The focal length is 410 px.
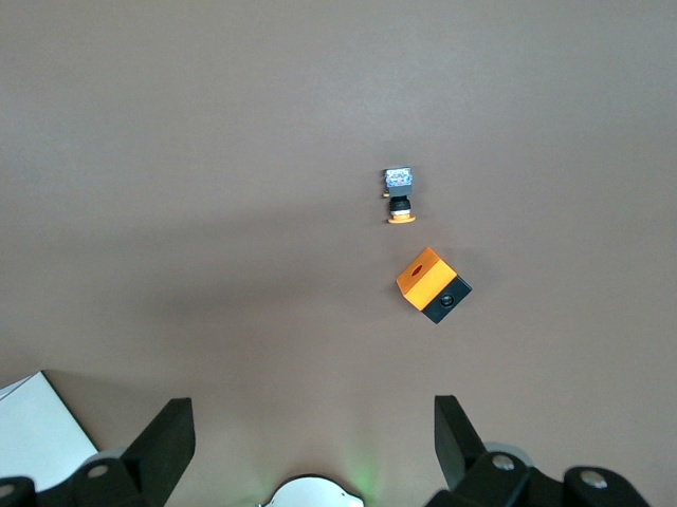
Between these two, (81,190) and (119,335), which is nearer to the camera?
(81,190)

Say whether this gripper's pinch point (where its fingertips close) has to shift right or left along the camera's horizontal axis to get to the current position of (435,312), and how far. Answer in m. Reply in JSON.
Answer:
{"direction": "right", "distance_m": 0.140}

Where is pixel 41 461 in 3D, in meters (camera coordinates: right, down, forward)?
(-0.431, 0.298, 0.586)

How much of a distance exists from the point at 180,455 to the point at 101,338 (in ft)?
1.97

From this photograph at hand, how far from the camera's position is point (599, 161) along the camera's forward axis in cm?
58.3

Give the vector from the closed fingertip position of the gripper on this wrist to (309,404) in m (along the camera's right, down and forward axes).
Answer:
(-0.041, 0.187, 0.513)

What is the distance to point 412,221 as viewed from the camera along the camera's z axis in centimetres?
60.1

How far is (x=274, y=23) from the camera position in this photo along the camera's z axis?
0.53 meters

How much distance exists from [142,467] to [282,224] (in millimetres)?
498

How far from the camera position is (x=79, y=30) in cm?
52.9

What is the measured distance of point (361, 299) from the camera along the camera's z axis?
0.63 m

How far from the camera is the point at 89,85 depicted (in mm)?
546

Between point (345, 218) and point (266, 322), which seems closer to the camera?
point (345, 218)

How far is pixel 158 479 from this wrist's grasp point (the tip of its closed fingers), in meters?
0.06

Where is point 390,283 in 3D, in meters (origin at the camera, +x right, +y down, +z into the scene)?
(0.076, 0.043, 0.626)

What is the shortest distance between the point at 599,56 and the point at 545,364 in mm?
465

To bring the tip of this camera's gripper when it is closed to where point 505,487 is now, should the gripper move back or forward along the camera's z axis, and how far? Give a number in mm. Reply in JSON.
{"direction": "back", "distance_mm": 70}

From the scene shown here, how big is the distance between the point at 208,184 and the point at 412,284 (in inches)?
12.59

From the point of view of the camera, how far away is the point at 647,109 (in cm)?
56.6

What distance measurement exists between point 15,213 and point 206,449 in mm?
475

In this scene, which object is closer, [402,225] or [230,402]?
[402,225]

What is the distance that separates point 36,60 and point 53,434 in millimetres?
541

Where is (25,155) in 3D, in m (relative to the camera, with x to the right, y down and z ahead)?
(-0.442, -0.140, 0.569)

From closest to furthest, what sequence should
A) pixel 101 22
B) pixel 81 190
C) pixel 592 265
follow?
pixel 101 22, pixel 81 190, pixel 592 265

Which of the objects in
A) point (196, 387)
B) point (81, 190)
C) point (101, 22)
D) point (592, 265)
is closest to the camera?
point (101, 22)

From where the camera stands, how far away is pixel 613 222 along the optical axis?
606 millimetres

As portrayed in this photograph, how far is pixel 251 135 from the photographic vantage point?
56.8cm
